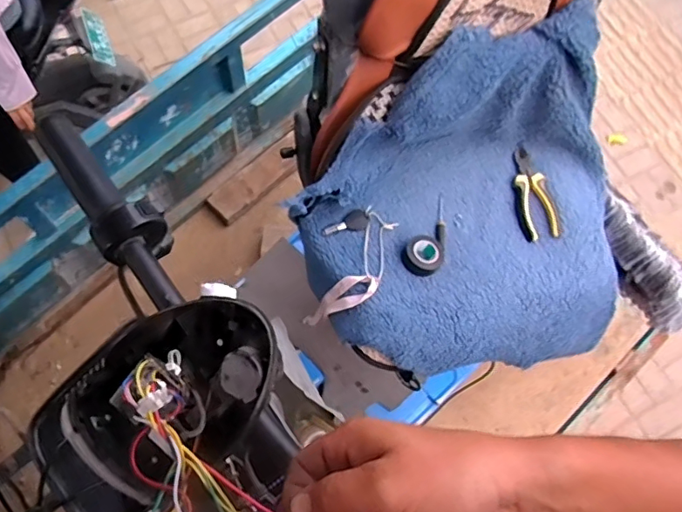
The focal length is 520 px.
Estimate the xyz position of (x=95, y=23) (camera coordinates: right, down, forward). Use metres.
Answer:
(-0.807, -0.756, 1.692)

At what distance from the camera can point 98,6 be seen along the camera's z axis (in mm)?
2332

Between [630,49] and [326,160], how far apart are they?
88.82 inches

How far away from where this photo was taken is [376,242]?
31.75 inches

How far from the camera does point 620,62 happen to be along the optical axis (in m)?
2.474

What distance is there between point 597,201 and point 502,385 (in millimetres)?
591

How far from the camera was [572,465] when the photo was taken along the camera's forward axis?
263mm

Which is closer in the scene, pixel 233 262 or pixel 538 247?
pixel 538 247

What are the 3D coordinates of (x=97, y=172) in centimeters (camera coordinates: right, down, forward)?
(-20.2, -6.9, 41.7)

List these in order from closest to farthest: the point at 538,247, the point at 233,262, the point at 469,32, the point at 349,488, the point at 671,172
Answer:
1. the point at 349,488
2. the point at 469,32
3. the point at 538,247
4. the point at 233,262
5. the point at 671,172

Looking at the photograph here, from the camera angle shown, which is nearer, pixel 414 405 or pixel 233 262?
pixel 414 405

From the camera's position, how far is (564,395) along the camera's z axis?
135.4 cm

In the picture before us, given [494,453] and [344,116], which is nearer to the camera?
[494,453]

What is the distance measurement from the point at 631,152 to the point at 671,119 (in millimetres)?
233

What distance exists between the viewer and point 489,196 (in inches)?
34.75

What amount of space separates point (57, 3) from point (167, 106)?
693 millimetres

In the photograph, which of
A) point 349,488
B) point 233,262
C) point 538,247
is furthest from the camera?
point 233,262

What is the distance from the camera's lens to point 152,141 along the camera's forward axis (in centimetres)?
112.6

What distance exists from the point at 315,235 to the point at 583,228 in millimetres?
417

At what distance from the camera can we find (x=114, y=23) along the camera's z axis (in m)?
2.316

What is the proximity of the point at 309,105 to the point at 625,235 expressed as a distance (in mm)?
710

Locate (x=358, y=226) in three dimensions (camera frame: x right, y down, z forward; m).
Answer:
(0.022, -0.042, 0.812)

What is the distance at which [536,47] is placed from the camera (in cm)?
73.1
